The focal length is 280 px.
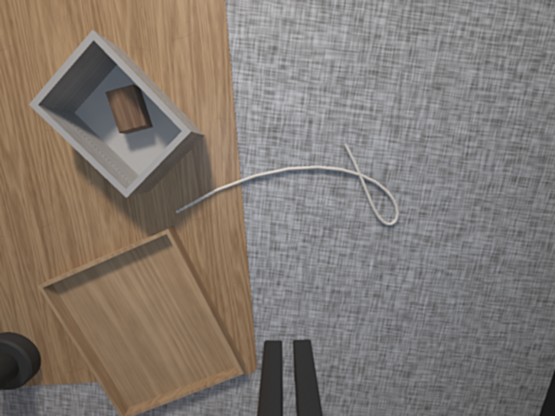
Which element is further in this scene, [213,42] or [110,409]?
[110,409]

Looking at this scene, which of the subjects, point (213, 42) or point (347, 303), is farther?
point (347, 303)

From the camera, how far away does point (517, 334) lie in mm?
439

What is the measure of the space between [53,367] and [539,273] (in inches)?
30.50

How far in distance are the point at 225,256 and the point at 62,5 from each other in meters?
0.389

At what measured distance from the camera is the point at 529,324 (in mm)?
436

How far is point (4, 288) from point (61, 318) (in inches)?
4.15

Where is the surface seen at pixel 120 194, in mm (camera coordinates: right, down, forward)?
(-225, -19, 400)

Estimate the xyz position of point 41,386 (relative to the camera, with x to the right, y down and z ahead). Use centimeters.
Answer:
(-39.0, 29.6, 46.1)

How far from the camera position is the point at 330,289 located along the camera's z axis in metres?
0.427

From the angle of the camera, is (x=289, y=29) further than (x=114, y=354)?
No

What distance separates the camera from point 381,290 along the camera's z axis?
1.402 ft

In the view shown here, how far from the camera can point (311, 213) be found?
0.406m

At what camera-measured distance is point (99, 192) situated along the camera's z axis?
0.400 m

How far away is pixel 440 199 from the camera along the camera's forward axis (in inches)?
15.80

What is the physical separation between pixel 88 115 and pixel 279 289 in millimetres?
364

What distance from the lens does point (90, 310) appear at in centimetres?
43.0
